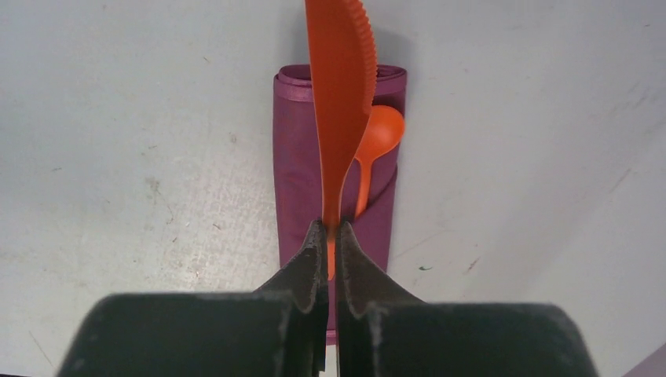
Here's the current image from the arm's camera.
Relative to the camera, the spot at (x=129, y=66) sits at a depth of 0.205 m.
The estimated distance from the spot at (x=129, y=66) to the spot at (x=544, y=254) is 0.372 m.
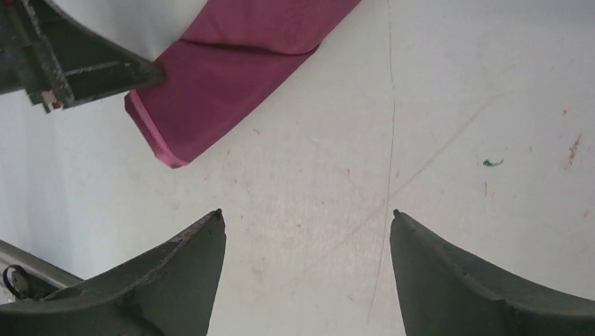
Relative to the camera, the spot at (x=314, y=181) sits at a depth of 0.317 m.
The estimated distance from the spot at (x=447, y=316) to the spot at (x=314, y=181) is 0.234 m.
